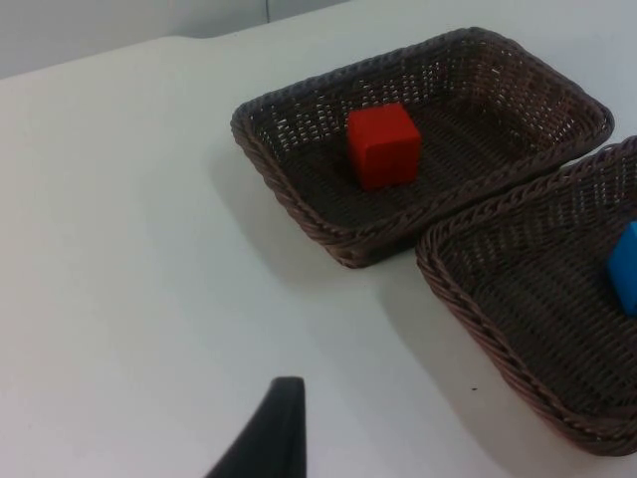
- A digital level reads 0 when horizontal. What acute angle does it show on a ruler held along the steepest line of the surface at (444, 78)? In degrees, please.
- ~72 degrees
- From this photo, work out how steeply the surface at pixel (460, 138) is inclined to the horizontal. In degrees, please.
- ~1 degree
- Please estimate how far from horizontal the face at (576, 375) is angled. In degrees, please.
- ~1 degree
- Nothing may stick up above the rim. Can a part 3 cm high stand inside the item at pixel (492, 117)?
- yes
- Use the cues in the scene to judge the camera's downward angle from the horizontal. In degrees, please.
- ~48 degrees
